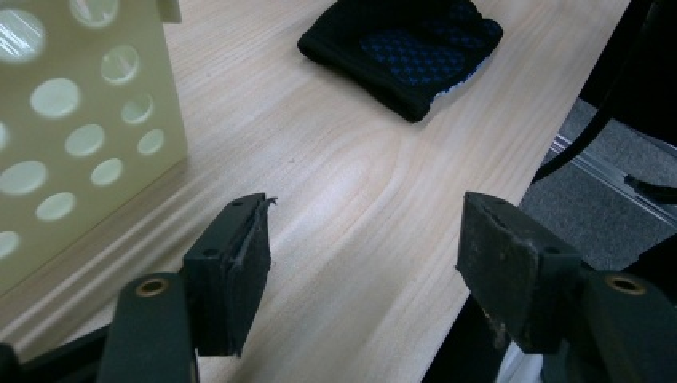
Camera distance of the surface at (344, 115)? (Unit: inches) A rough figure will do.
6 in

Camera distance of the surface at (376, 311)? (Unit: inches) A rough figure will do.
5 in

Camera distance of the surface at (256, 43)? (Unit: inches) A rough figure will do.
7 in

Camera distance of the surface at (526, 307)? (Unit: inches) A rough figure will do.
3 in

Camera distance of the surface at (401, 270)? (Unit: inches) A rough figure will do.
5 in

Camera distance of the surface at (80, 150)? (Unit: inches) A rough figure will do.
3 in

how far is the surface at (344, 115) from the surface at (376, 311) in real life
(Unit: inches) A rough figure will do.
3 in

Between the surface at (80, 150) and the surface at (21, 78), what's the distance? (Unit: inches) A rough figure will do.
1 in

